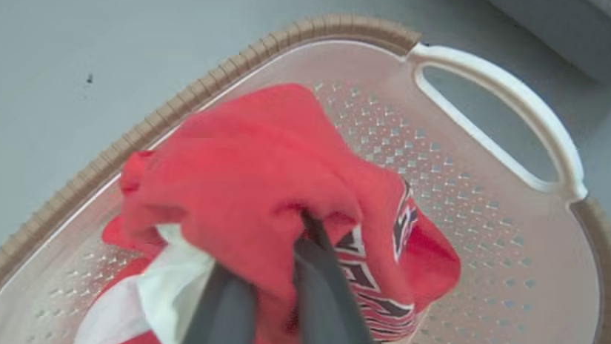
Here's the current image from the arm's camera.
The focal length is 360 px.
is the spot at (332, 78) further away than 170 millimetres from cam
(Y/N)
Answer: Y
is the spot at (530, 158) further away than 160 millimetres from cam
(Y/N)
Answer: Y
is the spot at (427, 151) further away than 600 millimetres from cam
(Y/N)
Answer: N
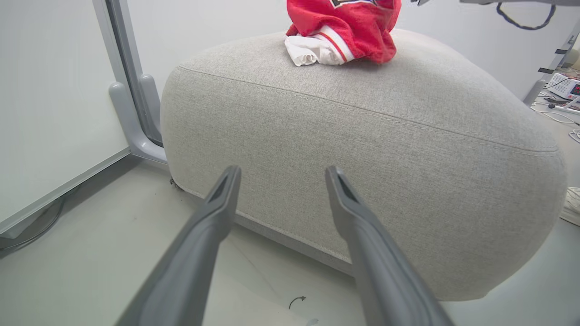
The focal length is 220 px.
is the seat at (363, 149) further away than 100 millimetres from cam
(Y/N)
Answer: Y
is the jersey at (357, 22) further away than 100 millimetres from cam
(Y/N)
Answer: Y
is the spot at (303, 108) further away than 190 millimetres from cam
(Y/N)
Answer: Y
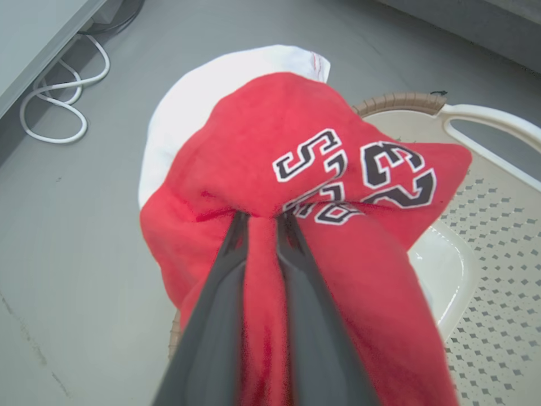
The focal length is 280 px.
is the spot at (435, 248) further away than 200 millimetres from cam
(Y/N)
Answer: Y
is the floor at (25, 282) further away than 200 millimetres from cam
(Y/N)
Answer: Y
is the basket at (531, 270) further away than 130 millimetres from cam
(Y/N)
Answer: Y
